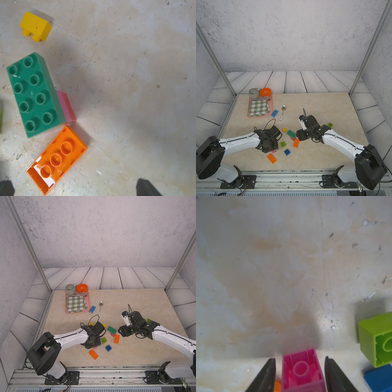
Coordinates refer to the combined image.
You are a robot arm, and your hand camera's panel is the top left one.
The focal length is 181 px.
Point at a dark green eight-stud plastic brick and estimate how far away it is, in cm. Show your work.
Location: (36, 94)
Edge pixels: (23, 58), (47, 129)
Apparent size = √((47 − 23)² + (129 − 58)²) = 75 px
True size ≈ 6.0 cm
Depth = focal length × true size ÷ apparent size = 181 × 6.0 ÷ 75 = 14.5 cm
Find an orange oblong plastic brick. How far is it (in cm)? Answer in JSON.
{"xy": [56, 159], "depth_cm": 19.1}
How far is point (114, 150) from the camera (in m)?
0.187
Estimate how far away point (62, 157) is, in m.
0.187
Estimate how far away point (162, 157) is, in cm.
17.6
